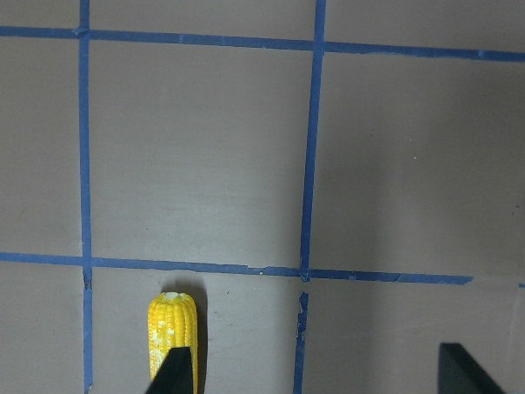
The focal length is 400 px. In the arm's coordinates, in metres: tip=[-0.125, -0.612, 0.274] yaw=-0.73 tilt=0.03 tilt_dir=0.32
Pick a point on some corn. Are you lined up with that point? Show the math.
Corn: pixel (172, 312)
Going straight down, the gripper lands at: (290, 240)
Gap right in the picture ≈ -0.120 m
Gap up in the picture ≈ -0.063 m
Picture right, in the arm's axes = (cos(yaw), sin(yaw)) = (cos(-0.73), sin(-0.73)) = (0.745, -0.667)
Picture up, in the arm's axes = (-sin(yaw), cos(yaw)) = (0.667, 0.745)
Move = gap right × picture right + gap up × picture up = -0.120 × (0.745, -0.667) + (-0.063) × (0.667, 0.745) = (-0.131, 0.033) m
Target = tip + move = (-0.125, -0.612) + (-0.131, 0.033) = (-0.256, -0.579) m
Length of the move = √((-0.131)² + 0.033²) = 0.135 m
Lined up (within 0.02 m)? 0.135 ≥ 0.02, so no
